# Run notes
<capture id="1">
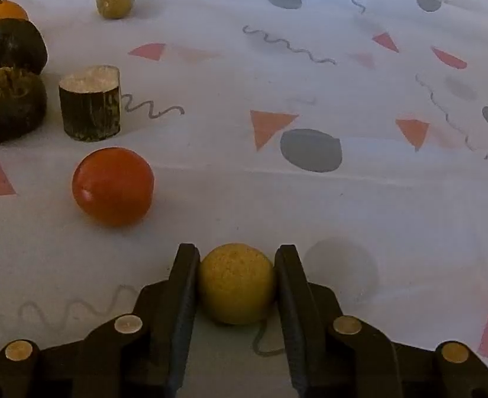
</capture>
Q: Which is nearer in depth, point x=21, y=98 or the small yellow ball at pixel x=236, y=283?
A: small yellow ball at pixel x=236, y=283
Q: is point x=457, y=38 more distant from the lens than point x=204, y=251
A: Yes
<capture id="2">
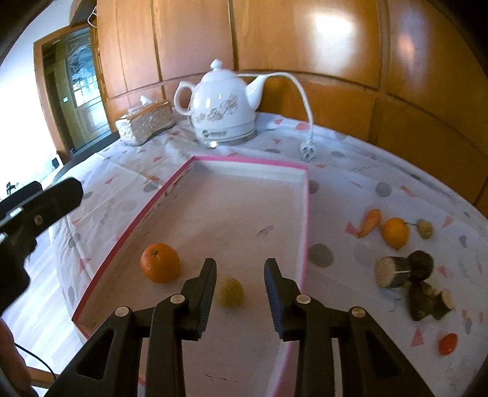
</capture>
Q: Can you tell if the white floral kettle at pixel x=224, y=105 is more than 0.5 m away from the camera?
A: No
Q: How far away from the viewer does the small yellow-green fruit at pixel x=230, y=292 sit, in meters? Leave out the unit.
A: 0.143
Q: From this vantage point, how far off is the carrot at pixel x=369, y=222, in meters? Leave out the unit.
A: 0.202
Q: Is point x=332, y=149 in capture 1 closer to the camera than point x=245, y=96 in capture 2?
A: Yes
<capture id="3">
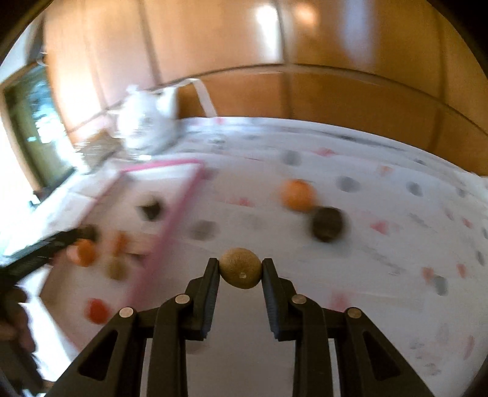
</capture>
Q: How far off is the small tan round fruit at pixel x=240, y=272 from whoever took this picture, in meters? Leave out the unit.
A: 0.099
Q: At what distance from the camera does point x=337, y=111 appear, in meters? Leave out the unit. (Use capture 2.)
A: 0.350
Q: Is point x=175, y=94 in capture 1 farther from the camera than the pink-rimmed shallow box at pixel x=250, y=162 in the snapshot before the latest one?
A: No
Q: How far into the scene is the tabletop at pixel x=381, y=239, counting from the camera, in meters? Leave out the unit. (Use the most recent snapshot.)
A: 0.175
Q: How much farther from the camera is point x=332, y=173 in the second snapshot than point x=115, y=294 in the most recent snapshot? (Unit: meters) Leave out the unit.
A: 0.116
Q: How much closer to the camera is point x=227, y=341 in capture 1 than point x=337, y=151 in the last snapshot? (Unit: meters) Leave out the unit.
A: 0.198
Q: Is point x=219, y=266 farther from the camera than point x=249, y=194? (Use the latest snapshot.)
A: No
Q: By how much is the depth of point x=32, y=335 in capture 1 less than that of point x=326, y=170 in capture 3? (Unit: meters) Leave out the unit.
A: 0.166
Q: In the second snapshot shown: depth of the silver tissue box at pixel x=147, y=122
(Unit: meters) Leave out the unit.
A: 0.467
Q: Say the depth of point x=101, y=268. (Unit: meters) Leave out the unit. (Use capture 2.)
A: 0.149
